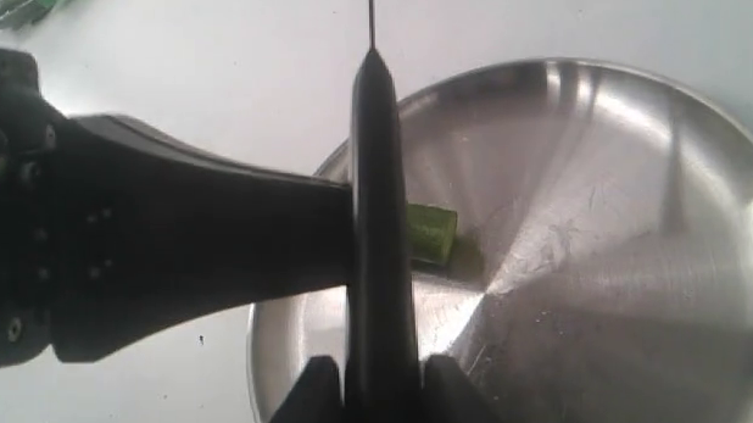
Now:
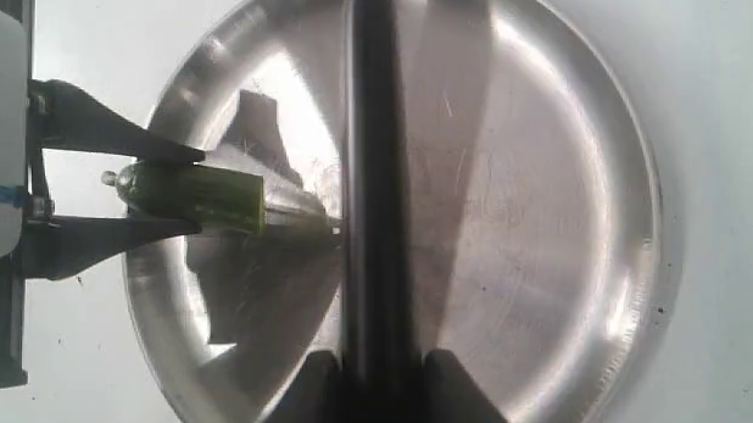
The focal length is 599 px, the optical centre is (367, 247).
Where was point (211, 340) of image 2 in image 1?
hidden
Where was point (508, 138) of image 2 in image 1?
[663, 232]
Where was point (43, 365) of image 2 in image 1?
[137, 419]
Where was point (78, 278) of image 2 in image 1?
[198, 336]
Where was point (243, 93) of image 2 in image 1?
hidden
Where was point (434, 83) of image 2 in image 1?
[583, 179]
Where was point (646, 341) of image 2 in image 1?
out of view
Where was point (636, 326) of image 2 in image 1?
out of view
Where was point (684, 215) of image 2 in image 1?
out of view
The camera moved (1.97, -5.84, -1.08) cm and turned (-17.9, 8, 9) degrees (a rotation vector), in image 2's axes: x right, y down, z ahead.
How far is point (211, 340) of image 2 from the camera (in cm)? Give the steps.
Same point in image 1: hidden, so can't triangulate
Estimated depth ≈ 32.4 cm
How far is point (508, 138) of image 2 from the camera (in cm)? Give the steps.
Same point in image 1: (663, 232)
Lens distortion: small
With the camera's turn undone = (663, 232) rotated by (17.9, -8, -9) degrees = (560, 2)
Shift in y = 2 − 138 = -136 px
Pixels from centre = 2 − 247 = -245 px
Depth = (focal length × move down − pixels from centre × move ahead) ÷ shift = (599 × (-5.84) − (-245) × (-1.08)) ÷ (-136) = (-3498.16 − 264.6) ÷ (-136) = -3762.76 ÷ (-136) = 27.7 cm
